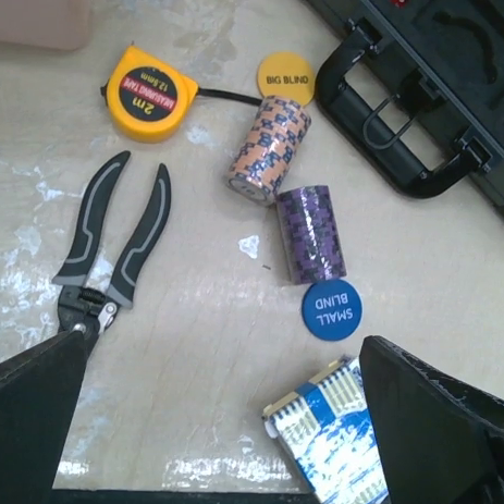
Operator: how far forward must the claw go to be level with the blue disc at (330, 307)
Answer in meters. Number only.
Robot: 0.137
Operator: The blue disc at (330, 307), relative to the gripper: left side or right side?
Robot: right
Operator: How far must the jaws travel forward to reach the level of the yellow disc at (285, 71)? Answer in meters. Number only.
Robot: 0.281
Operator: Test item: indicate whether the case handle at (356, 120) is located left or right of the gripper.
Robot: right
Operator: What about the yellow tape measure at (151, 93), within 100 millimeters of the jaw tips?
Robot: No.
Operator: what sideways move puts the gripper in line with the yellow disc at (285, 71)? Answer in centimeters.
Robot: 3.9 to the right
